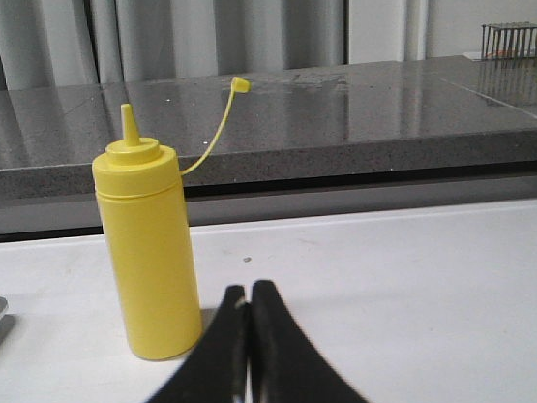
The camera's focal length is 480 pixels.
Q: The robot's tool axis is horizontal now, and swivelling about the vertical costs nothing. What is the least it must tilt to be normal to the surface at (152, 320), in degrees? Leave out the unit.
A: 0
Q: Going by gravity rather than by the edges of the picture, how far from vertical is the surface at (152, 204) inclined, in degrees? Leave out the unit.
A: 1
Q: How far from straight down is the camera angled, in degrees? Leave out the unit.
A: 66
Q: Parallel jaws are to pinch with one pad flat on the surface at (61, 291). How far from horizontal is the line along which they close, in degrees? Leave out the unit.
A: 90
